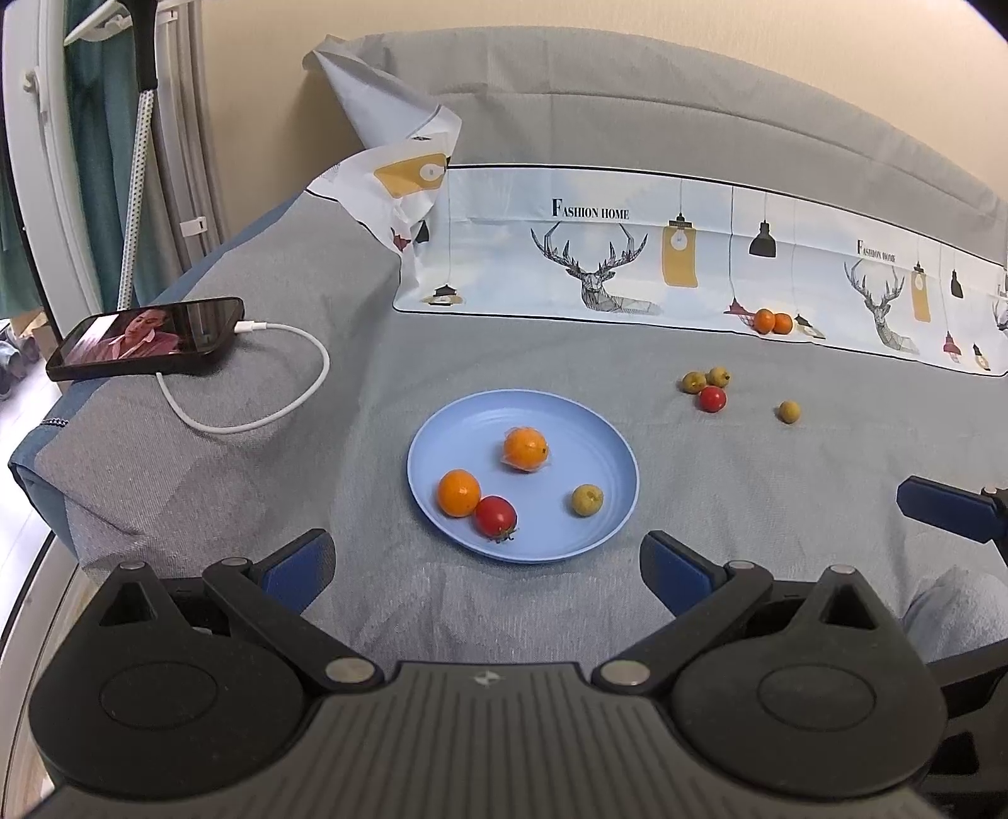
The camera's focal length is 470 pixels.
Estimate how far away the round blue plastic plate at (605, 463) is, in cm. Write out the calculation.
Real size ≈ 19.5 cm
Edges: (406, 470), (638, 483)
Size in the image = √((638 - 406)² + (483 - 470)²) = 232 px
Depth = focal length · real size / size in the image = 470 · 19.5 / 232 = 39.5 cm
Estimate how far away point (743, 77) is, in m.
0.544
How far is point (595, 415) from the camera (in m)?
0.438
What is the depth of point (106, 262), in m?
0.629
